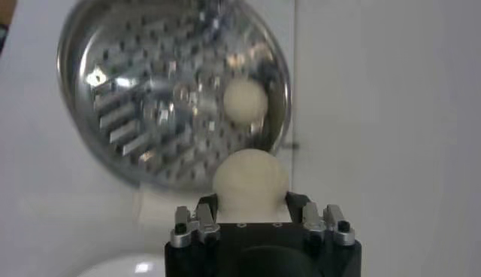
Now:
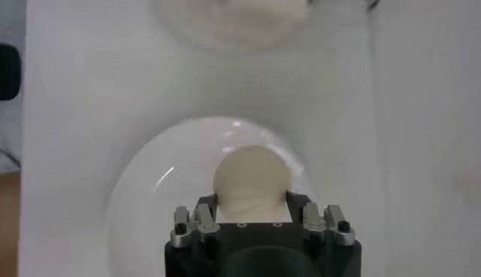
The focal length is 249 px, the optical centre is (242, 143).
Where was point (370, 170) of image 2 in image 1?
out of view
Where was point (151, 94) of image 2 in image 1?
[81, 227]
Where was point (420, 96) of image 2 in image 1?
hidden
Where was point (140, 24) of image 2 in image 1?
[84, 161]
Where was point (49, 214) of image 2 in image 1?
out of view
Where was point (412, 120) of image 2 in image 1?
hidden
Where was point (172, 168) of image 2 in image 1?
out of view
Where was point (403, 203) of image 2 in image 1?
out of view
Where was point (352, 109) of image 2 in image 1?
hidden
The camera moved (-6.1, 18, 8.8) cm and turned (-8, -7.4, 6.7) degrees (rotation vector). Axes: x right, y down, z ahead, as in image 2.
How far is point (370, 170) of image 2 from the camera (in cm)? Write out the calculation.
In image 1: out of view, so can't triangulate
Depth ~ 48.1 cm
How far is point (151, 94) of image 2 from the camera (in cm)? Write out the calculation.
In image 1: (81, 227)
Lens distortion: small
Corrected for the turn = (81, 227) rotated by (8, 7.4, -6.7) degrees = (136, 200)
Disparity in y = 200 - 94 = 106 px
Pixels from centre = 200 - 143 = 57 px
Depth = (focal length * move down - pixels from centre * move ahead) / disparity = (249 * 18 - 57 * 8.8) / 106 = (4482 - 501.6) / 106 = 3980.4 / 106 = 37.6 cm
